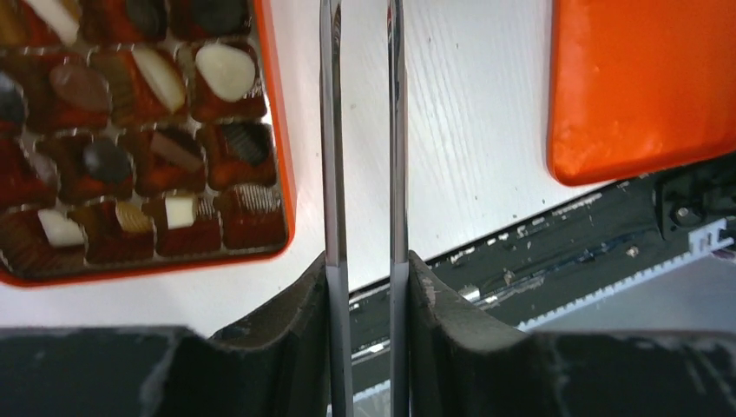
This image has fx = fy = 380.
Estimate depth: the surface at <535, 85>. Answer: Seen from the camera, the surface at <535, 85> lies at a depth of 28.5 cm.
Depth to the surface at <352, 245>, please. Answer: Along the camera's viewing axis, the surface at <352, 245> is 32.1 cm out.
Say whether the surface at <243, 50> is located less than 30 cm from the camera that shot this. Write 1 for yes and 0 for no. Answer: 1
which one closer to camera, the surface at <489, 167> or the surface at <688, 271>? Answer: Between the surface at <489, 167> and the surface at <688, 271>, the one more in the foreground is the surface at <489, 167>.
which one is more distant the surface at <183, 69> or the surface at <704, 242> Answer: Between the surface at <183, 69> and the surface at <704, 242>, the more distant from the lens is the surface at <704, 242>.
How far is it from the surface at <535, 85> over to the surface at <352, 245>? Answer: The real-world distance between the surface at <535, 85> and the surface at <352, 245> is approximately 19.2 cm.
